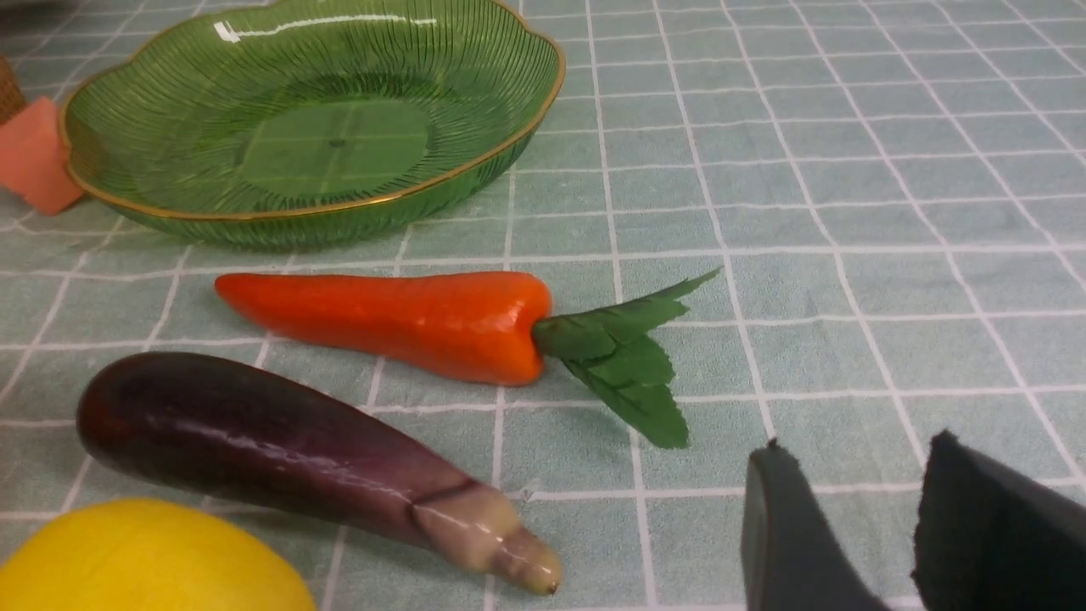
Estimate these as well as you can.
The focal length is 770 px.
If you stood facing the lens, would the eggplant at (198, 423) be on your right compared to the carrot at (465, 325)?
Yes
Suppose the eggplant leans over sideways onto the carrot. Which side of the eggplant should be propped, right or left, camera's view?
Right
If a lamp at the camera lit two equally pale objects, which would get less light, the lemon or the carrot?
The carrot
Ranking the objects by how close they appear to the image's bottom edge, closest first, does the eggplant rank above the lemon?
No
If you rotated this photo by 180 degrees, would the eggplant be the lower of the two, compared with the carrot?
No
